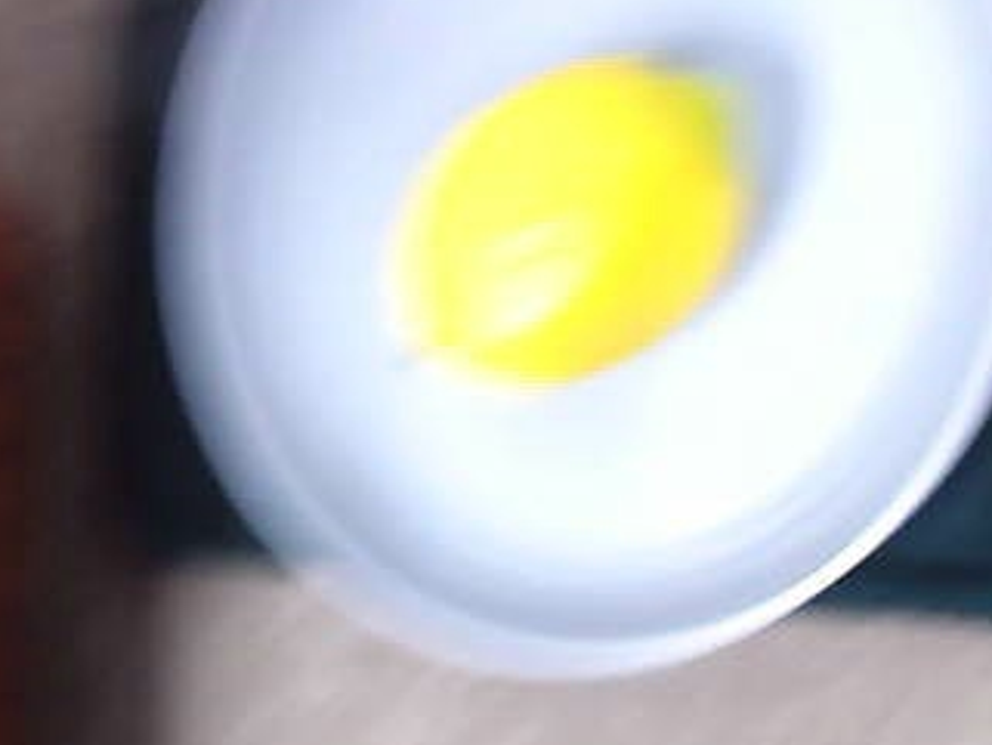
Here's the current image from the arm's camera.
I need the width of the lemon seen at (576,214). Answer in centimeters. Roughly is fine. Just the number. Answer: 7
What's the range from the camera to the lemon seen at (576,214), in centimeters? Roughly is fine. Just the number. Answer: 26
